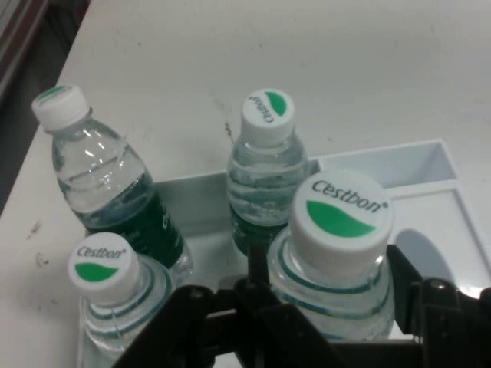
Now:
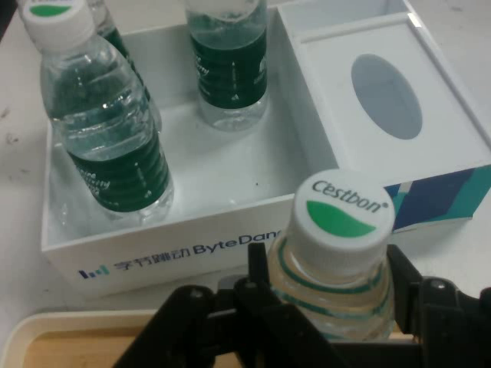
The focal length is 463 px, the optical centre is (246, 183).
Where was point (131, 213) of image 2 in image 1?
out of view
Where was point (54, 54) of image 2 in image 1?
[99, 305]
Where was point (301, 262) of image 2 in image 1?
moved
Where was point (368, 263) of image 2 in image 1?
moved
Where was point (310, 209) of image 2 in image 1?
moved
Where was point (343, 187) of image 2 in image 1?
moved
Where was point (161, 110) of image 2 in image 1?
[192, 238]
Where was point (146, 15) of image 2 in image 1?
[181, 117]
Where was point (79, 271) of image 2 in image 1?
out of view
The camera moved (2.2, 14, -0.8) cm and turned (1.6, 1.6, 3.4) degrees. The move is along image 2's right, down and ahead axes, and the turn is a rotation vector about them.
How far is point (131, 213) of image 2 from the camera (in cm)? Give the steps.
Match in image 1: out of view, so can't triangulate
Estimated depth ≈ 34.9 cm
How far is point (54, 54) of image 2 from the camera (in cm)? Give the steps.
Match in image 1: (99, 305)
Lens distortion: small
With the camera's turn undone = (99, 305) rotated by (-1.6, -1.6, -3.4) degrees = (91, 329)
Shift in y = 329 - 54 = 275 px
Pixels from centre = 329 - 183 = 146 px
Depth = (focal length × move down - pixels from centre × move ahead) / shift = (463 × 14 - 146 × (-0.8)) / 275 = (6482 - (-116.8)) / 275 = 6598.8 / 275 = 24.0 cm
